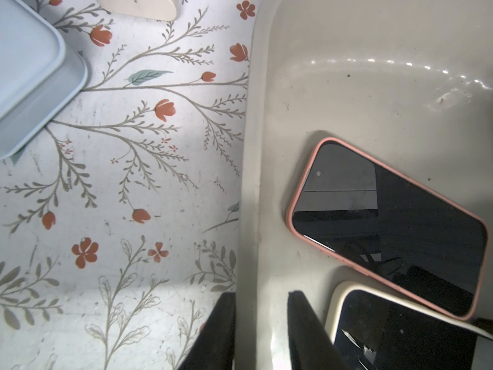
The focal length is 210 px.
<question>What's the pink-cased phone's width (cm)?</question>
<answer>The pink-cased phone measures 6.8cm across.</answer>
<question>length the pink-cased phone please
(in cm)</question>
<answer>Measured along its longest side, the pink-cased phone is about 14.2cm.</answer>
